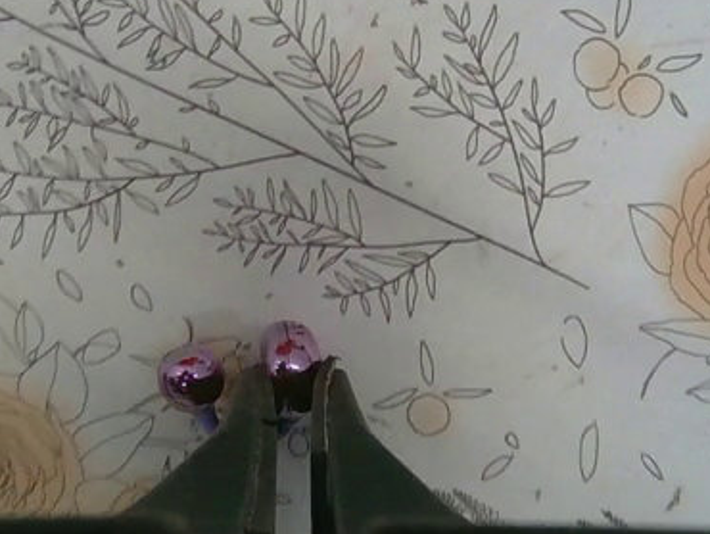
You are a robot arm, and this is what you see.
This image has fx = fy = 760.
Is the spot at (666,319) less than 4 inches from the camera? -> nope
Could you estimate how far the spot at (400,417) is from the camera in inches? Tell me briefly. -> 6.3 inches or so.
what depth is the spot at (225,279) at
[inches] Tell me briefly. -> Depth: 6.1 inches.
